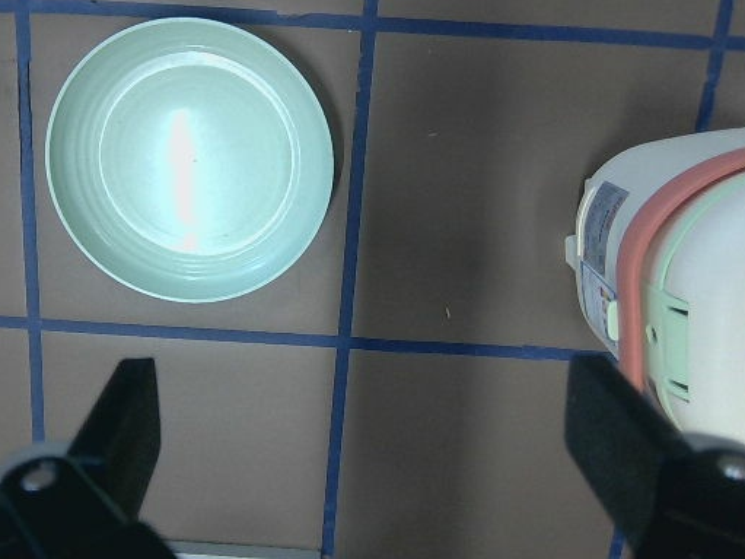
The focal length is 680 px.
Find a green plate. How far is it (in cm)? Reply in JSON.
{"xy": [188, 149], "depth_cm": 48.8}
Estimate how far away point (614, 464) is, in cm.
12.4
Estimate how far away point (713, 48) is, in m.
0.47
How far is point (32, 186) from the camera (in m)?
0.50
